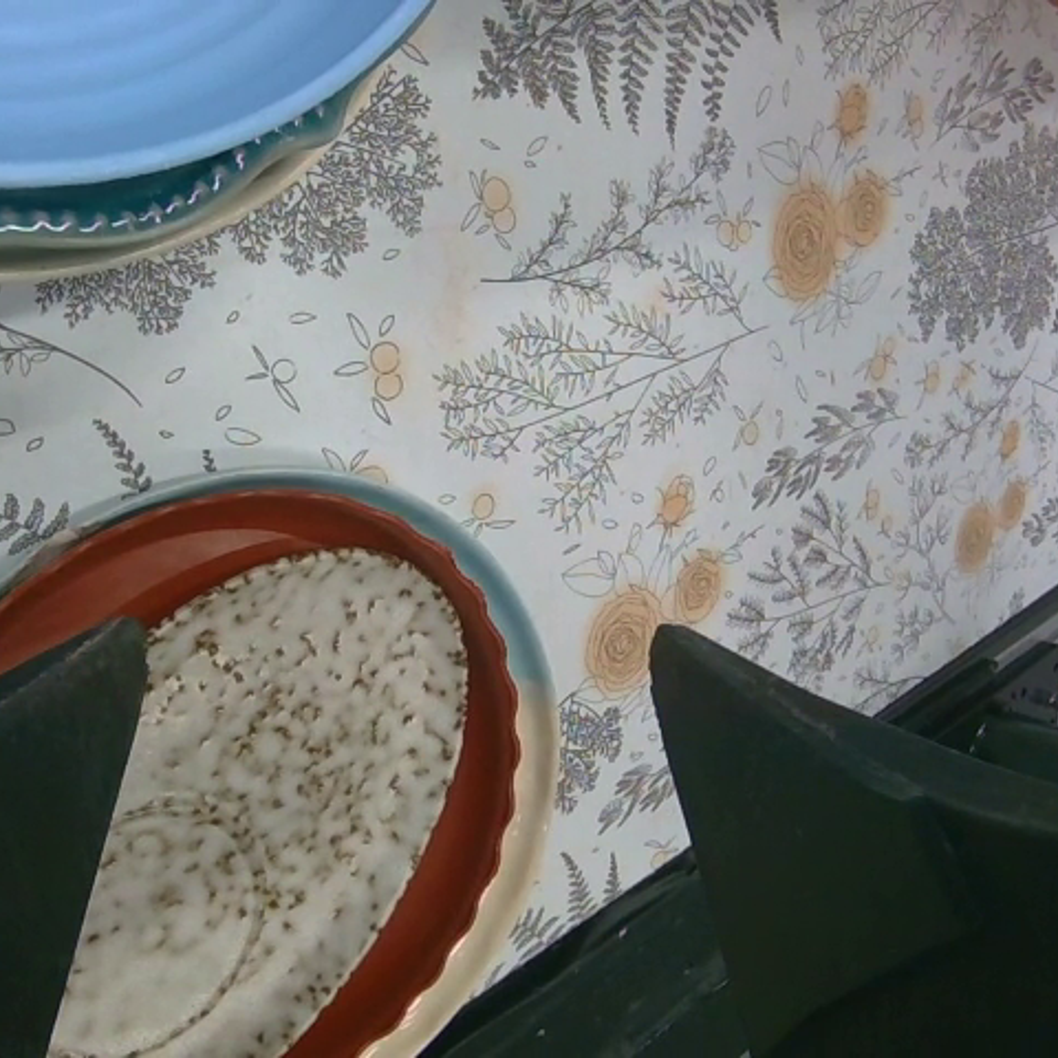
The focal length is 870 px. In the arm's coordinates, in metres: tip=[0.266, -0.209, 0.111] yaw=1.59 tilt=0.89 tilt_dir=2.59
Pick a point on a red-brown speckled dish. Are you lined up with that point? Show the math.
Red-brown speckled dish: at (144, 567)
Spot straight below the gripper: (222, 566)
Gap right in the image ≈ -0.019 m
Gap up in the image ≈ 0.001 m
Image right, in the arm's axes = (cos(yaw), sin(yaw)) = (cos(1.59), sin(1.59)) = (-0.019, 1.000)
Image up, in the arm's axes = (-sin(yaw), cos(yaw)) = (-1.000, -0.019)
Move = gap right * image right + gap up * image up = -0.019 * (-0.019, 1.000) + 0.001 * (-1.000, -0.019) = (-0.001, -0.019) m
Target = tip + move = (0.266, -0.209) + (-0.001, -0.019) = (0.265, -0.228) m
Distance to move = sqrt((-0.001)^2 + (-0.019)^2) = 0.019 m
Lined up (within 0.02 m)? 0.019 < 0.02, so yes
